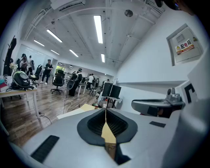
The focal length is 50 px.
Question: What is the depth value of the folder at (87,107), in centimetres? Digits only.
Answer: 80.7

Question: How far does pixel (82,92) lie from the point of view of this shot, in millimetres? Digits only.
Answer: 3505

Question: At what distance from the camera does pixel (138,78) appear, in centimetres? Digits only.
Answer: 116.1

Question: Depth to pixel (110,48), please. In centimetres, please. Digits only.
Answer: 270.3

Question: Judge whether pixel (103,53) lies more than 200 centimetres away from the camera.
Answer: Yes

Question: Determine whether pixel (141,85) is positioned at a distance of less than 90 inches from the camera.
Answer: Yes

